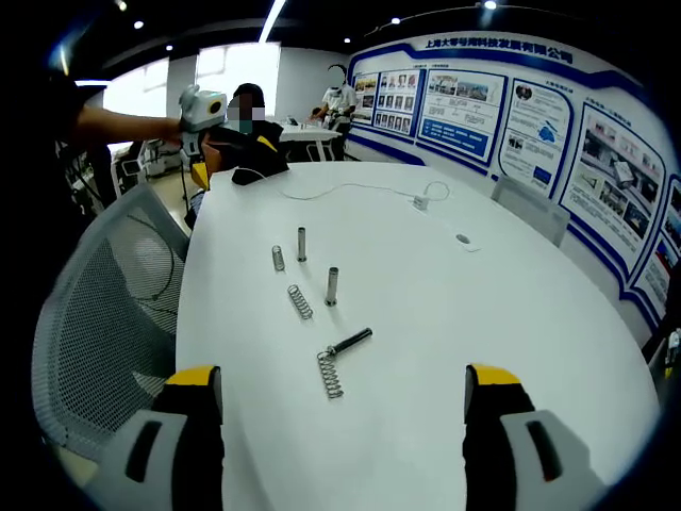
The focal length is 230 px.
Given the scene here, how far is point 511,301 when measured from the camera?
0.338 m

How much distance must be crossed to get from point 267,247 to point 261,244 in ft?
0.058

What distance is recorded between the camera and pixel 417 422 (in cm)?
18.1

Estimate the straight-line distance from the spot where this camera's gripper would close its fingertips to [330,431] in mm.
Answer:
109

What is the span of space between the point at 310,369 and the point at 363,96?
178.34 inches

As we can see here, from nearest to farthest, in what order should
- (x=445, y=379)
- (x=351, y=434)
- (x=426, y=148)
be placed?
(x=351, y=434), (x=445, y=379), (x=426, y=148)

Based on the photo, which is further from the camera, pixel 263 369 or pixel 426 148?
pixel 426 148

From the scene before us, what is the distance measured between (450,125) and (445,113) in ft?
0.589

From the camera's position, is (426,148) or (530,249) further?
(426,148)

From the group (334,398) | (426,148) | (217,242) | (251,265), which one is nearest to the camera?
(334,398)

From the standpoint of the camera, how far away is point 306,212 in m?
0.508

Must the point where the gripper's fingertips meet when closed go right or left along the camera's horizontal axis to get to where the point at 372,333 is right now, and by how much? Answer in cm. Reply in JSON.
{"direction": "right", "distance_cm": 3.2}

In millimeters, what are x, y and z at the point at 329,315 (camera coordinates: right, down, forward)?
(-19, 67, 286)

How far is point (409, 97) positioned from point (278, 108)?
2.604m

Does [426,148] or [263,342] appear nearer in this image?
[263,342]

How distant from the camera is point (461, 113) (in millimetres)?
1845

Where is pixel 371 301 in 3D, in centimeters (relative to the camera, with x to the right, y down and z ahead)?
(3.9, 5.3, 31.2)

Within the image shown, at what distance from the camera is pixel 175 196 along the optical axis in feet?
7.719

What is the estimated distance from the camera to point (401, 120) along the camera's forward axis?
2740mm

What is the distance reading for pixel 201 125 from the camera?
0.819 feet

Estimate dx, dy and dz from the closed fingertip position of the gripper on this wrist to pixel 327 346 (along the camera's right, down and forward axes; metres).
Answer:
(-0.024, 0.034, 0.123)

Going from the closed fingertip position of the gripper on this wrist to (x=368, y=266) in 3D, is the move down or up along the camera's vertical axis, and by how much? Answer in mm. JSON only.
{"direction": "up", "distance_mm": 57}

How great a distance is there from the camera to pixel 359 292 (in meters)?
0.325

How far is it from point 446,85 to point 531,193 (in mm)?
2142

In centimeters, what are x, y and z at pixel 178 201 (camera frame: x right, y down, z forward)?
(-212.2, -79.6, 222.0)

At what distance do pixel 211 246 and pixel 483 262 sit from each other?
56.3cm

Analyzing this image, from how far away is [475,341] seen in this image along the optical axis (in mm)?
267
